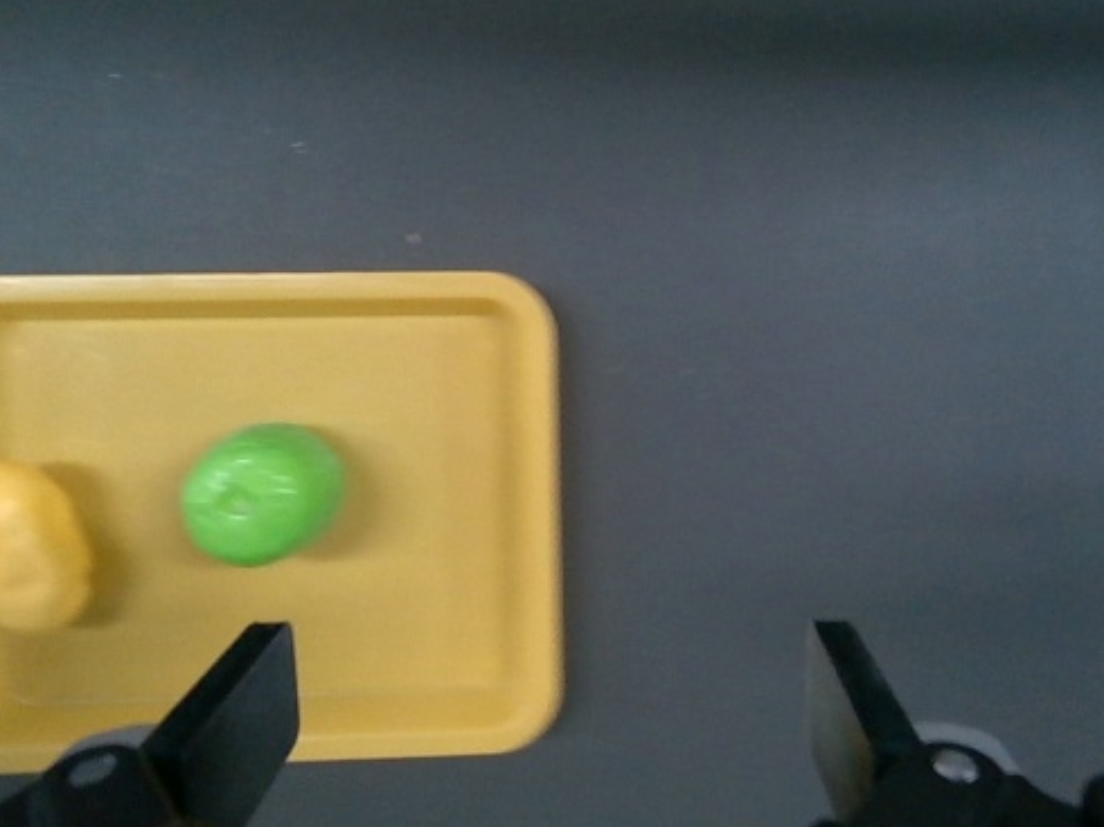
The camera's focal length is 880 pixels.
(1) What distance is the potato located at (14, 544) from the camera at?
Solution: approx. 429 mm
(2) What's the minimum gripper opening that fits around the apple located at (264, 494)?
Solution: approx. 82 mm
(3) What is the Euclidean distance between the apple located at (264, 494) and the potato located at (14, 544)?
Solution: approx. 127 mm
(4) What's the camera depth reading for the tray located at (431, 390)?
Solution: approx. 491 mm
